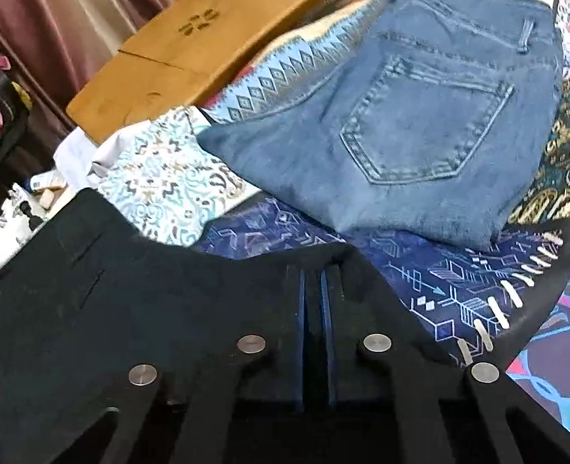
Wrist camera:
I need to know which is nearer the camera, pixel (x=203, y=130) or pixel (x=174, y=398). Pixel (x=174, y=398)
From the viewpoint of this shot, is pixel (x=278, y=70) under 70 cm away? Yes
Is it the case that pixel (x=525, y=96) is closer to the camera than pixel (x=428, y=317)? No
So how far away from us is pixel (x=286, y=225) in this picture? About 23.6 cm
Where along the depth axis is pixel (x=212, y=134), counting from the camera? About 26.6 cm
